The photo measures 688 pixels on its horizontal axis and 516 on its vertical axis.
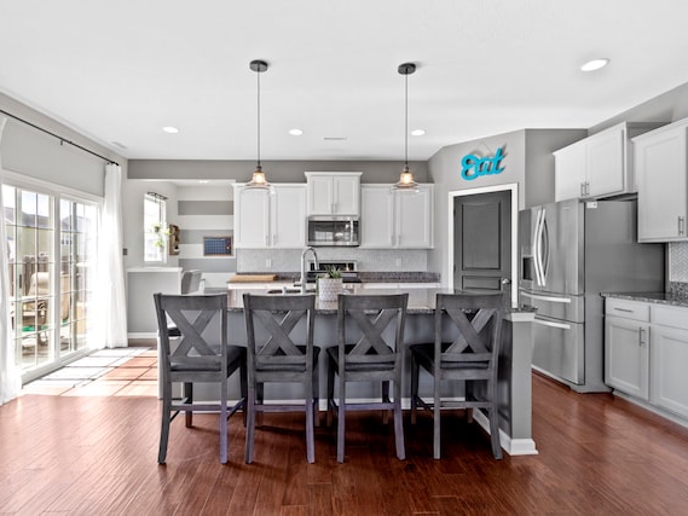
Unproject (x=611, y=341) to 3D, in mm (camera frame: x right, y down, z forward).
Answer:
(2288, 716, 3602)

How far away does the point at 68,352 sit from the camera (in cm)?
464

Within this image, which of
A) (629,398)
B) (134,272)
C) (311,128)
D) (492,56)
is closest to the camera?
(492,56)

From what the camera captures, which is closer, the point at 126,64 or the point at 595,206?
the point at 126,64

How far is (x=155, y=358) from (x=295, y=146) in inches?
124

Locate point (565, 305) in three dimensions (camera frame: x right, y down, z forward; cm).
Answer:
(200, 43, 378)

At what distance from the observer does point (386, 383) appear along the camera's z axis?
293 cm

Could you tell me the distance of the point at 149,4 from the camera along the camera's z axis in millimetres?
2269

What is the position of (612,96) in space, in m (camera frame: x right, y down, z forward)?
(2.39, -1.44, 3.74)

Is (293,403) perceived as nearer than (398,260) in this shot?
Yes

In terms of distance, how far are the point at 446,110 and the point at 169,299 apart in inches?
124

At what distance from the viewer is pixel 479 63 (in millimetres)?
3078

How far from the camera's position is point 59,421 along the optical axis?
2.98 m

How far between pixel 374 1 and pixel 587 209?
2556 mm

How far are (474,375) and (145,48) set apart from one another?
3.03 meters

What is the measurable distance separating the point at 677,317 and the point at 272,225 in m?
4.48

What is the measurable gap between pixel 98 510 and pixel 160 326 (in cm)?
95

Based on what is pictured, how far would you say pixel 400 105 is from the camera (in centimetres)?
391

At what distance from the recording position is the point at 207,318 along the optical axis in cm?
241

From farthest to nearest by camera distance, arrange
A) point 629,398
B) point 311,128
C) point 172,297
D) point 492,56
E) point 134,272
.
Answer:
point 134,272 > point 311,128 > point 629,398 > point 492,56 > point 172,297

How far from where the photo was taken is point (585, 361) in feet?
12.1

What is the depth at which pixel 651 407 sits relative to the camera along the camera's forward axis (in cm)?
328
